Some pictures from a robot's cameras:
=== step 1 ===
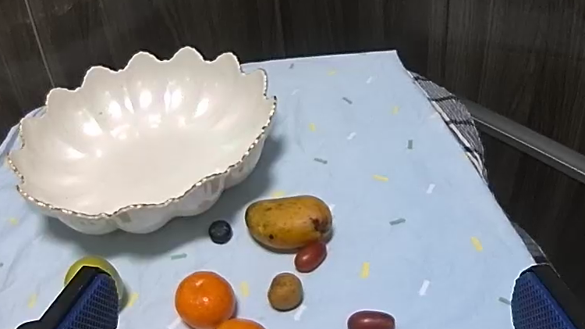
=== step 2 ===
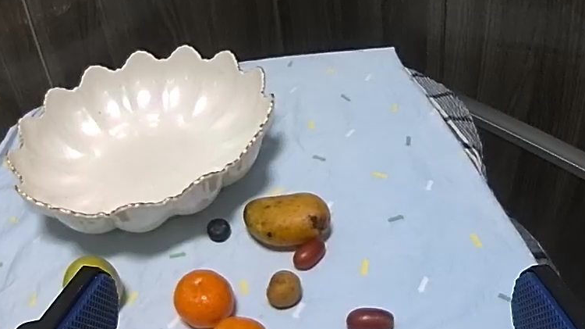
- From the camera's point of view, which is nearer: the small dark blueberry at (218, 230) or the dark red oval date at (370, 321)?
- The dark red oval date is the nearer one.
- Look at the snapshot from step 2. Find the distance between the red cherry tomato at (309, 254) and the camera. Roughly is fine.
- That's 37 cm.
